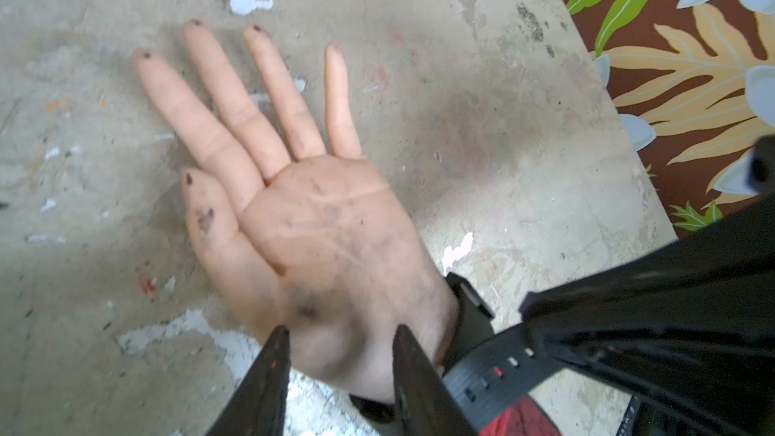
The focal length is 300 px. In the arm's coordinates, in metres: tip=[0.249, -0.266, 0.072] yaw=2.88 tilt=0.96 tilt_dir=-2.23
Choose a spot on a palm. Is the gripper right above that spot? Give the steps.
Palm: pixel (310, 251)
Spot straight below the gripper: (330, 340)
Error right in the picture ≈ -0.006 m
Error up in the picture ≈ 0.029 m
Picture right, in the arm's axes = (cos(yaw), sin(yaw)) = (cos(2.88), sin(2.88)) = (-0.966, 0.259)
Picture up, in the arm's axes = (-sin(yaw), cos(yaw)) = (-0.259, -0.966)
Move = error right × picture right + error up × picture up = -0.006 × (-0.966, 0.259) + 0.029 × (-0.259, -0.966) = (-0.002, -0.030) m
New position = tip + move = (0.249, -0.266) + (-0.002, -0.030) = (0.247, -0.296) m
Distance to move = √((-0.002)² + (-0.030)²) = 0.030 m
Lined up (within 0.02 m)? 0.030 ≥ 0.02, so no
